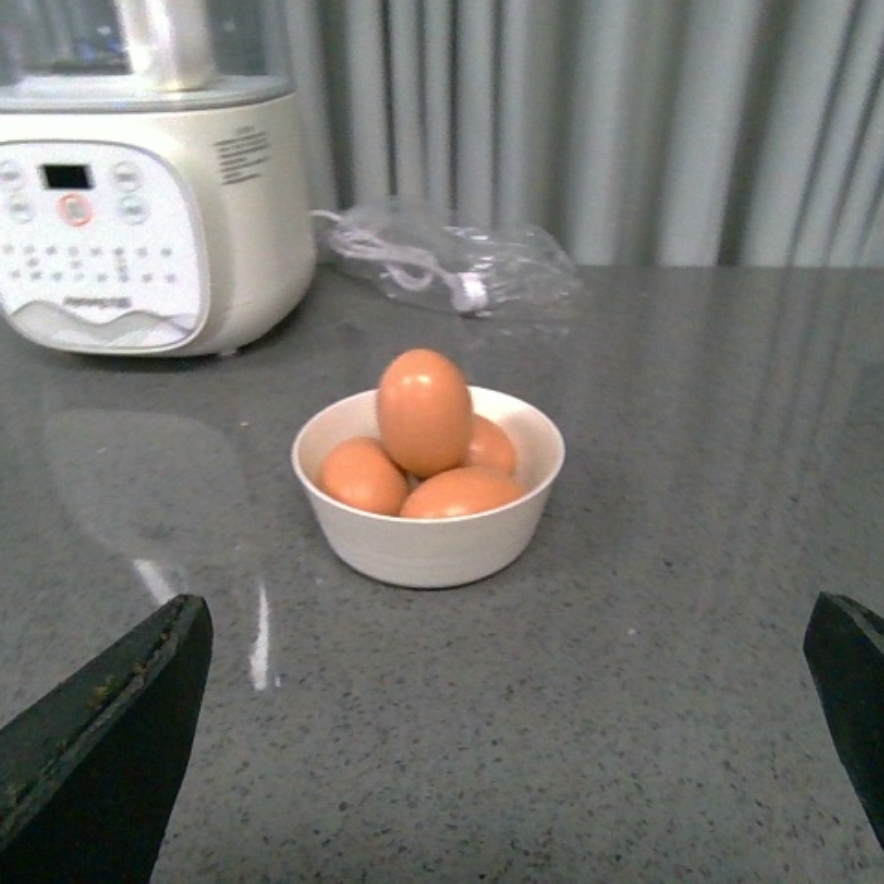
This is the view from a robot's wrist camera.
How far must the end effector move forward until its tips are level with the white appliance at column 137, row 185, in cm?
37.1 cm

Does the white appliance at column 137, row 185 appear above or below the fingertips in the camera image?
above

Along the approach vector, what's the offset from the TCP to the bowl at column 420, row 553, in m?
0.155 m

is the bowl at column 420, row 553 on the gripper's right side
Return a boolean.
false

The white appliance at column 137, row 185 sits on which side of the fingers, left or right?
left

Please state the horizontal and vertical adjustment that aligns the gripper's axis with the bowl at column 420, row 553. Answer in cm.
left: 1.5 cm, then down: 11.1 cm

